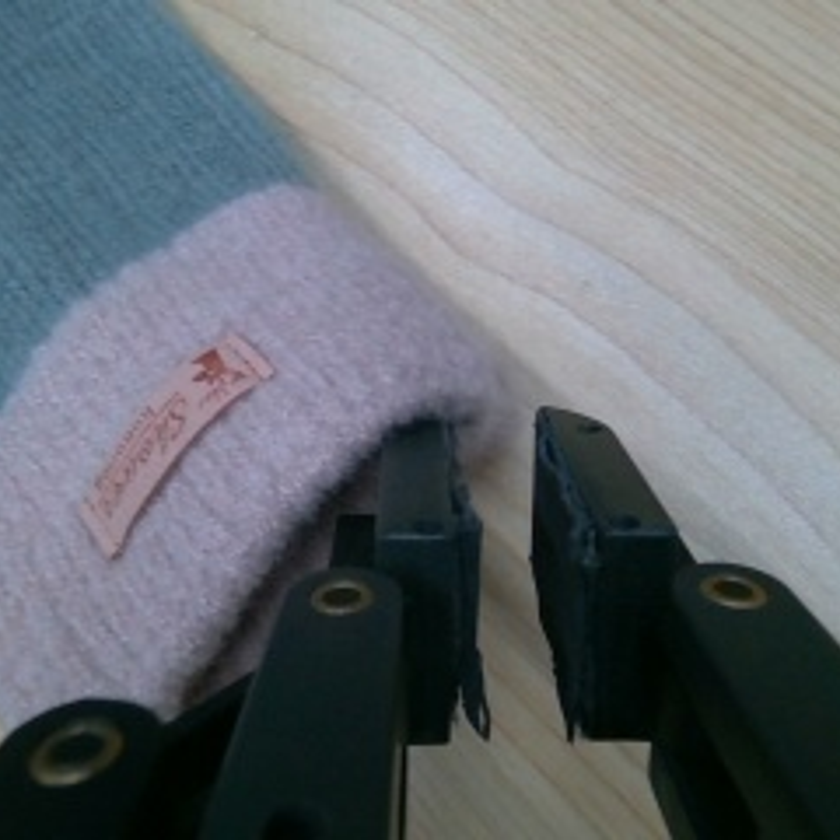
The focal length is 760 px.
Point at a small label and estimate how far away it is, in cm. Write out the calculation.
Location: (225, 372)
Edges: (90, 527), (248, 344)
Span in pixels = sqrt((248 - 90)**2 + (527 - 344)**2) = 242 px
True span ~ 3.1 cm
Depth = focal length * true span / span in pixels = 760 * 3.1 / 242 = 9.7 cm
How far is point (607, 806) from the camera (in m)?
0.12
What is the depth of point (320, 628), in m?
0.06
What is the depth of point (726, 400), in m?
0.13
